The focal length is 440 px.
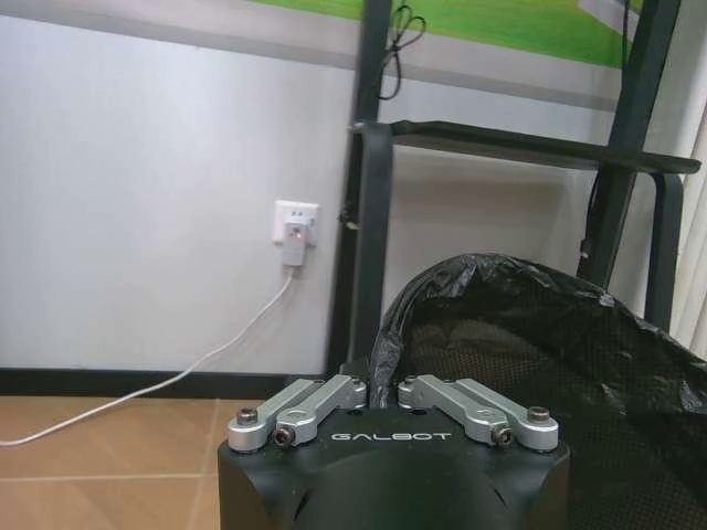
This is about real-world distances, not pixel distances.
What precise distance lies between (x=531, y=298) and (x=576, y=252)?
832mm

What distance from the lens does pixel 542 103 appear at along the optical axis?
2.928 ft

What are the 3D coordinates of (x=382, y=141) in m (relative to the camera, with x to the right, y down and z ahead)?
(0.038, -0.182, 0.609)

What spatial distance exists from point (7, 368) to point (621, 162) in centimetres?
115.3

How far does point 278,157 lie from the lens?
830mm

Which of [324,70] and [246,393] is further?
[246,393]

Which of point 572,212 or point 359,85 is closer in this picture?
point 359,85

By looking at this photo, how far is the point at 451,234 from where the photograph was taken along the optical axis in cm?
92.9

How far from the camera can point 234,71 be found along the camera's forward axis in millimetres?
778

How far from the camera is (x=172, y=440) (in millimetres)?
784

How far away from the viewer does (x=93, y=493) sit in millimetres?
648

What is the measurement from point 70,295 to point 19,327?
11.6cm

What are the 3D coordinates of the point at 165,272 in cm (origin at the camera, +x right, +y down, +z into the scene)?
(-37.3, 0.2, 84.9)

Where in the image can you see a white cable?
[166,380]

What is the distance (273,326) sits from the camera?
915mm

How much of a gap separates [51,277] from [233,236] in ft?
1.14

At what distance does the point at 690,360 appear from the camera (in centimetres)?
24.1

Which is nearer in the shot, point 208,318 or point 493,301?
point 493,301
